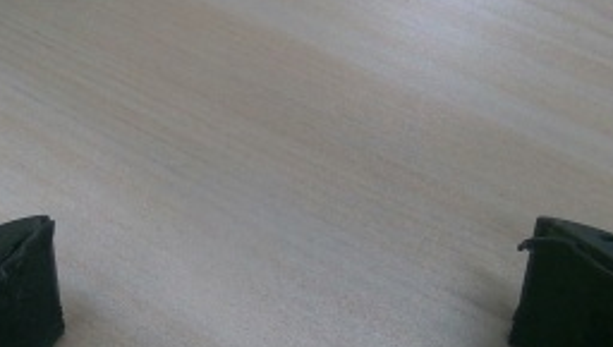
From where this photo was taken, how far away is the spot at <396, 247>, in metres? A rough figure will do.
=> 0.11 metres
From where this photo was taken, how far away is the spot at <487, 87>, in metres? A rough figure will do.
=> 0.14 metres
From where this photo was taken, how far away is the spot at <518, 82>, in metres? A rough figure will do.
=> 0.14 metres
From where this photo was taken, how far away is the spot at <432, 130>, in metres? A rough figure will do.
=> 0.13 metres
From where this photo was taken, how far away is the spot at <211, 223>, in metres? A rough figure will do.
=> 0.11 metres
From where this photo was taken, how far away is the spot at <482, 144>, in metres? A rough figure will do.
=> 0.13 metres
